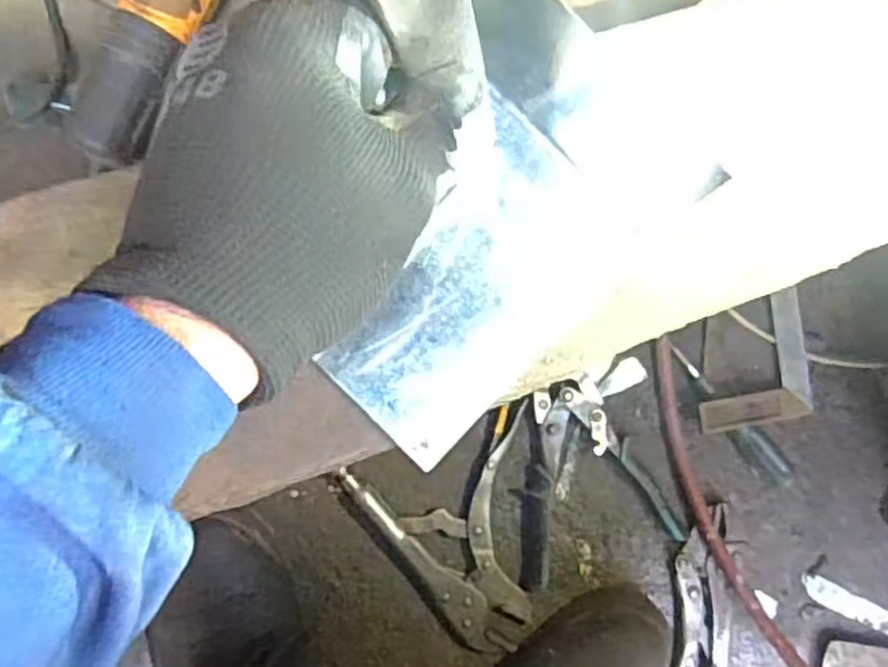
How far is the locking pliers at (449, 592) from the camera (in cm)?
64.1
